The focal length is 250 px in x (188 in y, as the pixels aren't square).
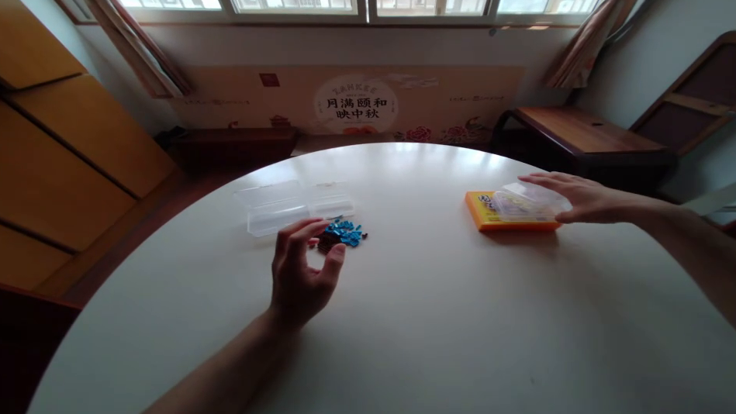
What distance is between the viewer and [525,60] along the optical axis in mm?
1369

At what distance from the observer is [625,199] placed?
0.253 meters

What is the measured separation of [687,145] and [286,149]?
89.00 inches

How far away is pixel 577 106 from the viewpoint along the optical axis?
4.774 ft

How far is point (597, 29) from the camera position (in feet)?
3.675

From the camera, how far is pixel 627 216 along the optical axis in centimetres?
25.1

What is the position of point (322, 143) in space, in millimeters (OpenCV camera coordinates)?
(-357, -663, 1917)

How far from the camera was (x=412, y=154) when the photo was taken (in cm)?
224.0

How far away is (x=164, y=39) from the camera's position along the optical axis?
1288 mm

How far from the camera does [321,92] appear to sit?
1575 millimetres

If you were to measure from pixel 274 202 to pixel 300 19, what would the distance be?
4.947ft

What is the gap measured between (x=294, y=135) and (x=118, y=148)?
980 mm

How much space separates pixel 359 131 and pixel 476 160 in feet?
4.497

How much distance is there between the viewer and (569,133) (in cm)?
118.5

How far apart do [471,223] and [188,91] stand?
1.993 m

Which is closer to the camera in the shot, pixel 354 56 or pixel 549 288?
pixel 549 288

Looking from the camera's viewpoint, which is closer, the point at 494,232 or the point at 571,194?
the point at 571,194

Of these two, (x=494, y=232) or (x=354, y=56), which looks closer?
(x=494, y=232)

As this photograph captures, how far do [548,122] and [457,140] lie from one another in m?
0.732

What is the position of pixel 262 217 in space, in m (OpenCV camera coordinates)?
(-0.171, 0.019, 0.432)

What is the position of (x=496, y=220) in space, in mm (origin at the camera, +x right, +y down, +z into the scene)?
(202, 28, 379)

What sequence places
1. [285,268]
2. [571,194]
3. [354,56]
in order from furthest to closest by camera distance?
[354,56] → [571,194] → [285,268]

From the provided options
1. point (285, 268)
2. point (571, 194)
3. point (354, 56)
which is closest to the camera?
point (285, 268)
